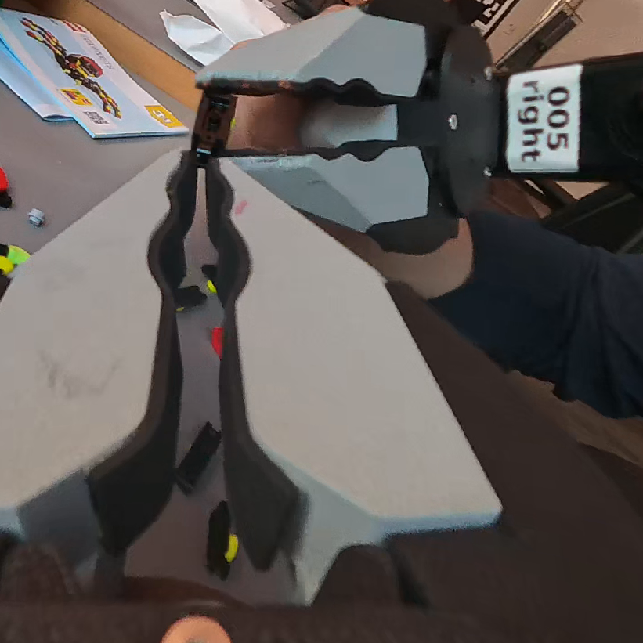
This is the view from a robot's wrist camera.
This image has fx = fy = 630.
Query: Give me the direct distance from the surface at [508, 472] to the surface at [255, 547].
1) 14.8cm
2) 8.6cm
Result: 1
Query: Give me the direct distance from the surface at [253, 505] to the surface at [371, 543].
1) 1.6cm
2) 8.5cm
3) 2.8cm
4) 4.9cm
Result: 1
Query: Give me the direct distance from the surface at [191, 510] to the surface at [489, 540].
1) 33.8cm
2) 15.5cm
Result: 2
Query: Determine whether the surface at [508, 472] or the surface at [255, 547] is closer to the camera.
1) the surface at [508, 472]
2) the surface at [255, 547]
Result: 1
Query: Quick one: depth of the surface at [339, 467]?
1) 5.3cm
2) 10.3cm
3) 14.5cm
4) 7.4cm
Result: 4
